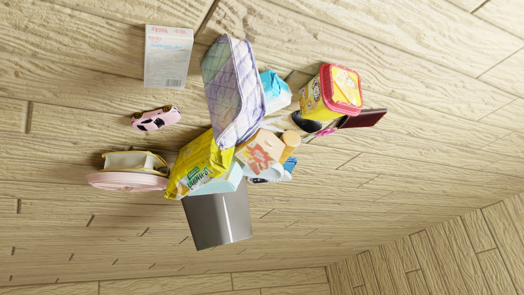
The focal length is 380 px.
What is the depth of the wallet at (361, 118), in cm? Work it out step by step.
Endpoints: (336, 126), (387, 110)
Actual size ~ 15.5 cm
Apparent size = sqrt((387 - 336)**2 + (126 - 110)**2) = 53 px
Depth = focal length * actual size / apparent size = 380 * 15.5 / 53 = 111.1 cm
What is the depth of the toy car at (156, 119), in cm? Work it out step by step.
Endpoints: (130, 124), (180, 112)
Actual size ~ 12.4 cm
Apparent size = sqrt((180 - 130)**2 + (124 - 112)**2) = 51 px
Depth = focal length * actual size / apparent size = 380 * 12.4 / 51 = 92.4 cm
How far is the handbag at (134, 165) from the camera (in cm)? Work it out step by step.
Endpoints: (102, 158), (167, 164)
Actual size ~ 18.6 cm
Apparent size = sqrt((167 - 102)**2 + (164 - 158)**2) = 65 px
Depth = focal length * actual size / apparent size = 380 * 18.6 / 65 = 108.7 cm
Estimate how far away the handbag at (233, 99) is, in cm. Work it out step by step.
Endpoints: (222, 34), (244, 142)
Actual size ~ 21.0 cm
Apparent size = sqrt((244 - 222)**2 + (142 - 34)**2) = 110 px
Depth = focal length * actual size / apparent size = 380 * 21.0 / 110 = 72.5 cm
